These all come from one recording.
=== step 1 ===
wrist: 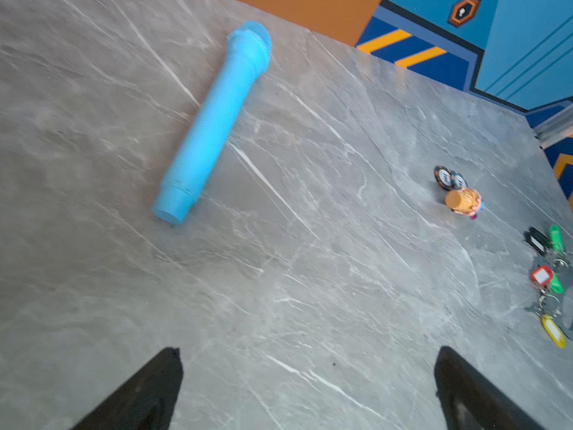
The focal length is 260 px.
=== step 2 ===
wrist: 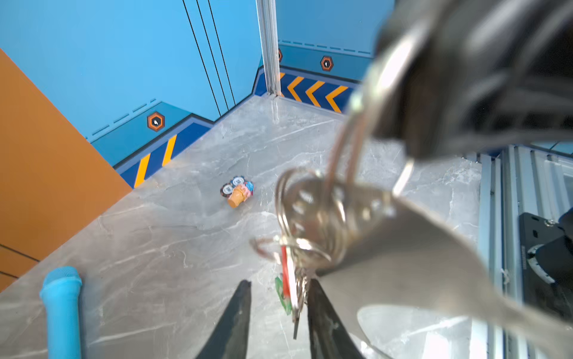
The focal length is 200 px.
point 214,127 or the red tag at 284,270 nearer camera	the red tag at 284,270
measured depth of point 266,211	44 cm
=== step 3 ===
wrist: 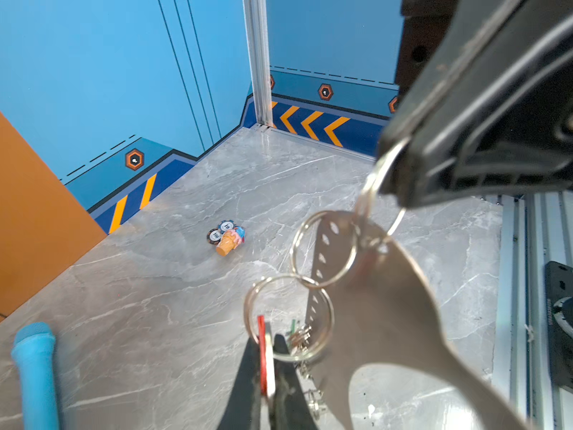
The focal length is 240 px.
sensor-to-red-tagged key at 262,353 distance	8 cm
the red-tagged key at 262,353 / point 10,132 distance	51 cm
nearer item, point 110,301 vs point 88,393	point 88,393
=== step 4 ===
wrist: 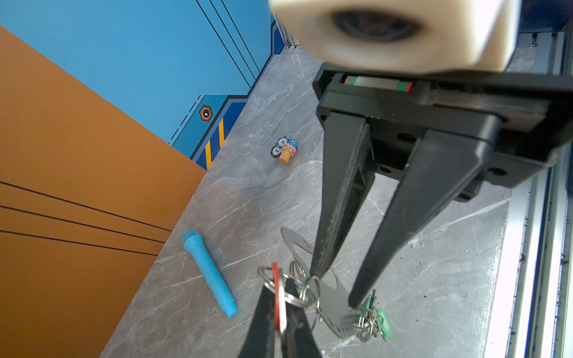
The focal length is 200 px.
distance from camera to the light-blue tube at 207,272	48 cm
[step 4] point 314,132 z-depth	57 cm
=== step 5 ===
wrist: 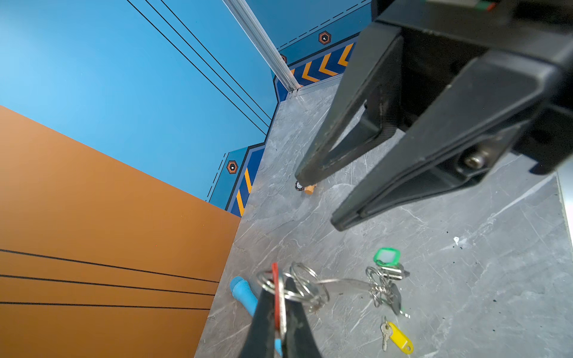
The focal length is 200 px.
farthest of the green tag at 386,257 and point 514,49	the green tag at 386,257
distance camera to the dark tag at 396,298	37 cm
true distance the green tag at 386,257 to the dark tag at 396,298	7 cm
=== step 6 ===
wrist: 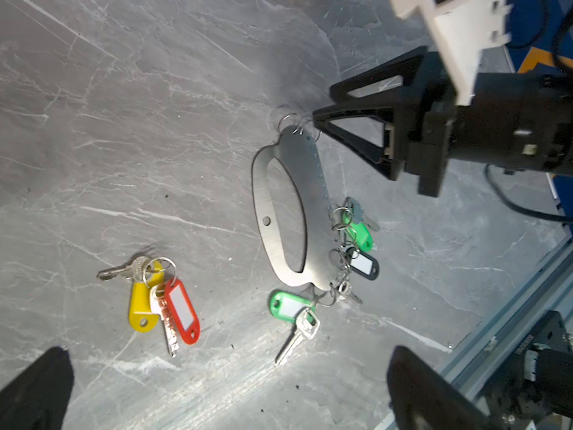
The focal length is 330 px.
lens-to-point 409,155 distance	25 cm
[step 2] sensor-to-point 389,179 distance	47 cm
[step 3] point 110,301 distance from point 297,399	49 cm
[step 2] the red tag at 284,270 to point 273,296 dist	26 cm
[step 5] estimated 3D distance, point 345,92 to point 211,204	60 cm
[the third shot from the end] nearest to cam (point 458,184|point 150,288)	point 458,184
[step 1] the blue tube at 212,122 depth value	25 cm
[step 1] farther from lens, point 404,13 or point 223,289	point 404,13
